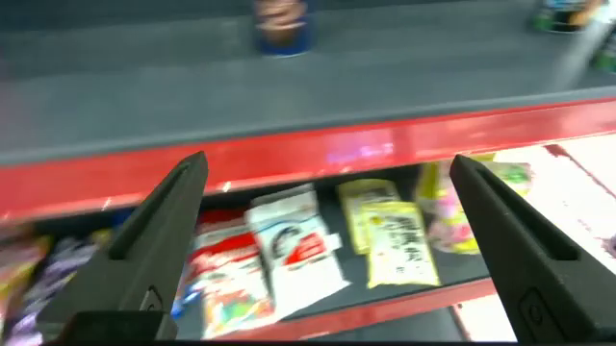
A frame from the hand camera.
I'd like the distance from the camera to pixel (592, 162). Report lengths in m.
0.538 m

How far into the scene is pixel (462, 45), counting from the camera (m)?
0.382 m

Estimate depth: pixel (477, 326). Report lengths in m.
0.928 m

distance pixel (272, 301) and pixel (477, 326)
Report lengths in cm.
70.2 cm

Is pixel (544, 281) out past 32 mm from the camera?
yep

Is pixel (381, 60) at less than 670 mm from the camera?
yep

